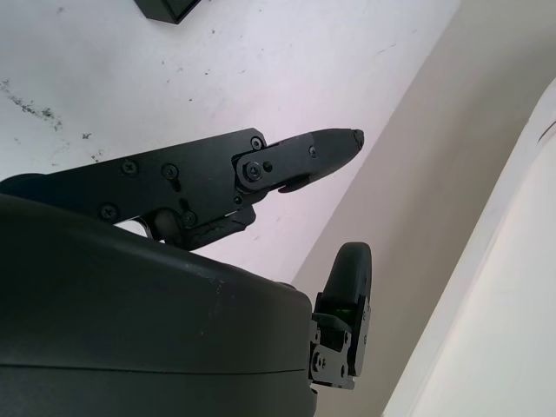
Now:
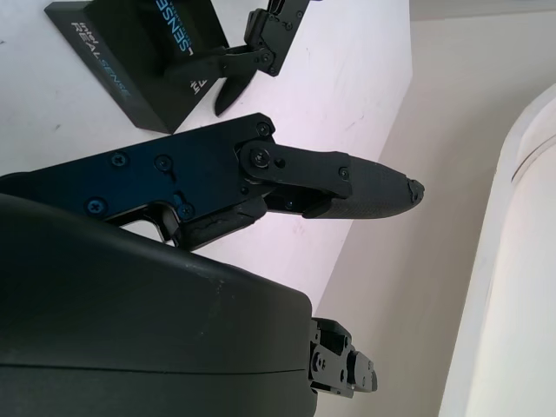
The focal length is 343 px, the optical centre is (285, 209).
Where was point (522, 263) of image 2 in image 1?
[530, 221]
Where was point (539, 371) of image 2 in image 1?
[519, 321]
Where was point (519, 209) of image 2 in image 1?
[542, 167]
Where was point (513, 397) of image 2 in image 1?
[489, 340]
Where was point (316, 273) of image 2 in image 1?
[321, 203]
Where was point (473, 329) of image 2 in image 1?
[465, 276]
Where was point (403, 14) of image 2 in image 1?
out of view
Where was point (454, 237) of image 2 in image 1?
[467, 187]
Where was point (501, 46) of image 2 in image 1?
out of view
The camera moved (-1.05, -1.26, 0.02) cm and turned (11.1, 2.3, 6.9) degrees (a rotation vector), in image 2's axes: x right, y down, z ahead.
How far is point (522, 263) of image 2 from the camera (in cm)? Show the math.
Same point in image 1: (530, 221)
Lens distortion: small
Corrected for the turn = (530, 221) rotated by (-11.1, -2.3, -6.9) degrees = (517, 259)
Shift in x = 517 - 522 = -5 px, too small to triangulate
Depth by eye: about 80.2 cm
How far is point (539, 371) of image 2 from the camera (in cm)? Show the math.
Same point in image 1: (519, 321)
Lens distortion: small
Corrected for the turn = (519, 321) rotated by (-11.1, -2.3, -6.9) degrees = (533, 365)
Shift in x = 533 - 539 = -6 px, too small to triangulate
Depth by eye: about 68.7 cm
